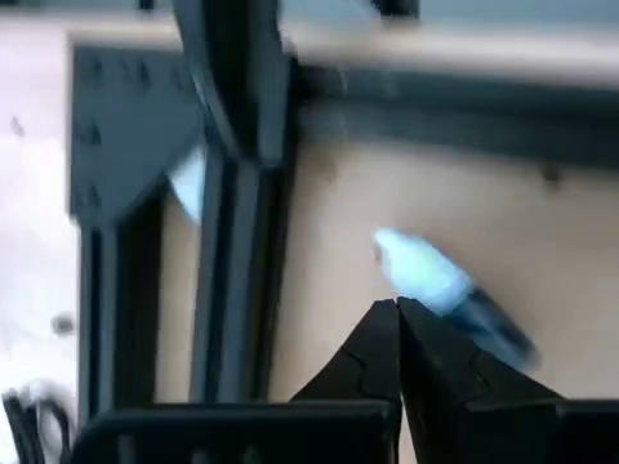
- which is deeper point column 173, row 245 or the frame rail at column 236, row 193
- point column 173, row 245
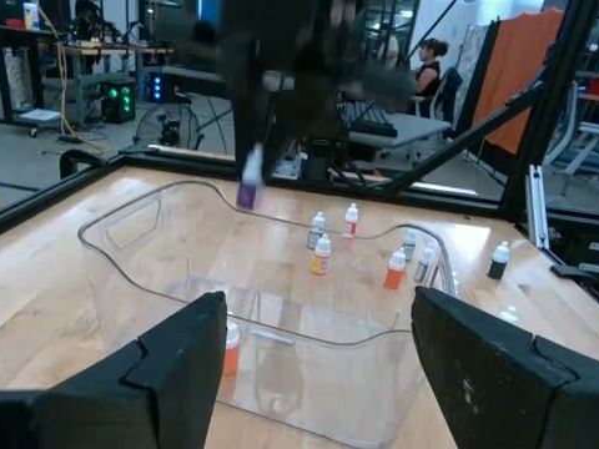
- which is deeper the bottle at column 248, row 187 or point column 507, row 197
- point column 507, row 197
